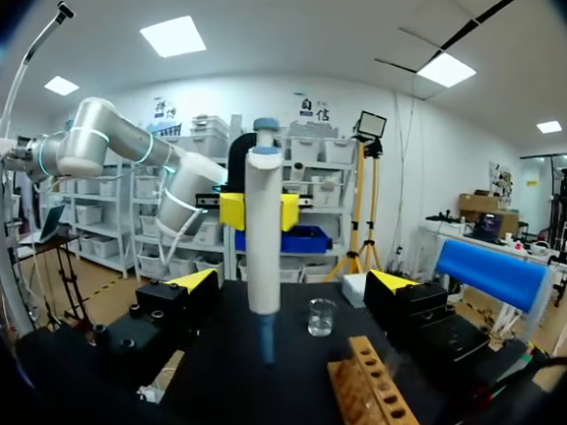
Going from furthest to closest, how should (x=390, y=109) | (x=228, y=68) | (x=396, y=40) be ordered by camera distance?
1. (x=390, y=109)
2. (x=228, y=68)
3. (x=396, y=40)

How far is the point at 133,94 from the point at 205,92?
133.9cm

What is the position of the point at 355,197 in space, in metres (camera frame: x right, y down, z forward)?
(0.648, -0.133, 1.782)

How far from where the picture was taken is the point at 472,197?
212.9 cm

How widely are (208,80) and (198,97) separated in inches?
11.30

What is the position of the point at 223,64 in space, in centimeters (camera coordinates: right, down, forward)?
(-76.4, -180.2, 200.5)

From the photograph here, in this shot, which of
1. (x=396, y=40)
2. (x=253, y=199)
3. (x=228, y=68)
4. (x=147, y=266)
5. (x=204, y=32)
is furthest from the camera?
(x=228, y=68)

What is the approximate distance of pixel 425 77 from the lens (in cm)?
168.9

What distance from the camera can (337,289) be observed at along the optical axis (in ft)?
2.31

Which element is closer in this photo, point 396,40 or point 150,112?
point 396,40

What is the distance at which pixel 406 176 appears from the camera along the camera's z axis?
2.40m

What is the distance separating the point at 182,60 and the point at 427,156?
11.583 ft

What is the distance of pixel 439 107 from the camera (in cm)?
229.3

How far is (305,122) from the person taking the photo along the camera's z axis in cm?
230.5

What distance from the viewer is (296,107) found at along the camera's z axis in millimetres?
2285

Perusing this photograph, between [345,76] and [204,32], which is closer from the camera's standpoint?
[204,32]

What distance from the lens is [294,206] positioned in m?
0.16

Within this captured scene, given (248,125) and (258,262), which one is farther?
(248,125)

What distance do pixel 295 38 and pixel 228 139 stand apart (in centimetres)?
124.7

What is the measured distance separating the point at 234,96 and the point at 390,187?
2.29 metres

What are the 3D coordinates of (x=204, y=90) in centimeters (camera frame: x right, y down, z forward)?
(-106.3, -157.9, 223.3)

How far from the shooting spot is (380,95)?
7.485ft

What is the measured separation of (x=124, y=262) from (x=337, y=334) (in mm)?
2575
